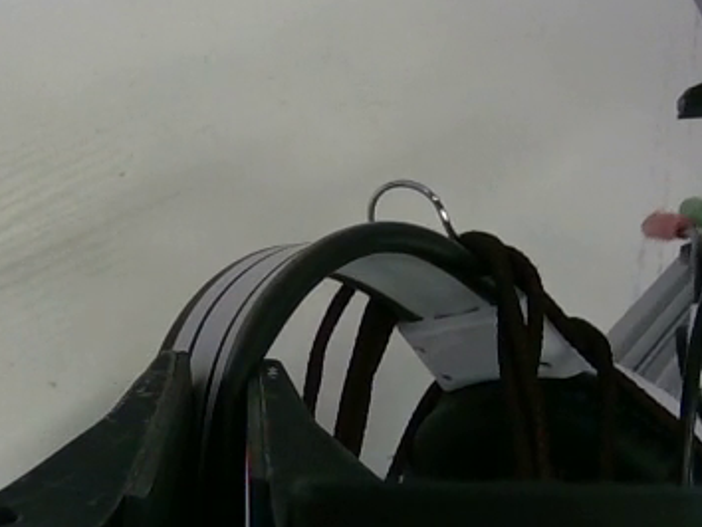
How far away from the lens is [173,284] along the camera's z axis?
30.0cm

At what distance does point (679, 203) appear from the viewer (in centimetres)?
55.3

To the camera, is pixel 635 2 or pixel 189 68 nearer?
pixel 189 68

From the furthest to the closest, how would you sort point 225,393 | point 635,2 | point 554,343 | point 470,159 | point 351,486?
point 635,2 > point 470,159 > point 554,343 > point 225,393 > point 351,486

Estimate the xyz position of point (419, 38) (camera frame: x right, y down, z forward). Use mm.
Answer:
(35, -120, 426)

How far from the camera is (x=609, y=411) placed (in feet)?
0.722

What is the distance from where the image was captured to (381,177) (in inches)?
15.14

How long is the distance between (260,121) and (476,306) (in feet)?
0.554

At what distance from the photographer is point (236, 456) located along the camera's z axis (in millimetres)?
123

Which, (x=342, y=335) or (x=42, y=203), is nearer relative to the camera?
(x=42, y=203)

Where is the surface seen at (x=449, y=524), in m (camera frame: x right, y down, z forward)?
(0.004, 0.012, 0.035)

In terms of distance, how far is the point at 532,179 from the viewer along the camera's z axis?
0.458 meters

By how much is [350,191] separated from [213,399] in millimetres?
248

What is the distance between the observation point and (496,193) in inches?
17.15

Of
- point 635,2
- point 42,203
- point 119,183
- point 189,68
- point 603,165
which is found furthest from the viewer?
point 635,2

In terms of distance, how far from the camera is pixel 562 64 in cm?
50.6

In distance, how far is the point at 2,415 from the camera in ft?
0.812

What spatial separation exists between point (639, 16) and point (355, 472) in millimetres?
567

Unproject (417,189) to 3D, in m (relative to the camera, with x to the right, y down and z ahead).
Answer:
(0.031, -0.036, 0.392)

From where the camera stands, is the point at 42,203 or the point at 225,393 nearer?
the point at 225,393

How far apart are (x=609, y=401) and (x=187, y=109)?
0.201 m

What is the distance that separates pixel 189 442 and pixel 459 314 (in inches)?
4.23
